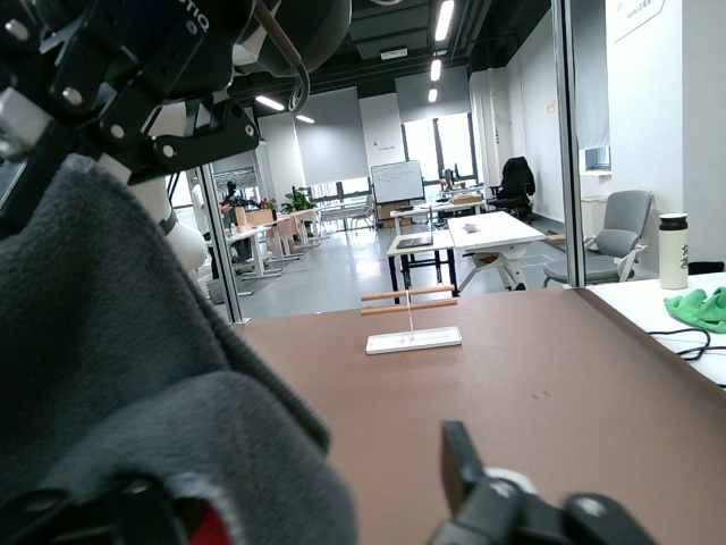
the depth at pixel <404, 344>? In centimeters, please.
~109.9 cm
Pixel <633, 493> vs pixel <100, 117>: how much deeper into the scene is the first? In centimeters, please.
~33.5 cm
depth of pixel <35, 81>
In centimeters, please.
~18.4 cm
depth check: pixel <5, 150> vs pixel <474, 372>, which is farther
pixel <474, 372>
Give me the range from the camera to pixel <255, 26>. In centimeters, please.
~27.4 cm
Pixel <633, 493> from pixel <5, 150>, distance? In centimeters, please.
~67.6 cm
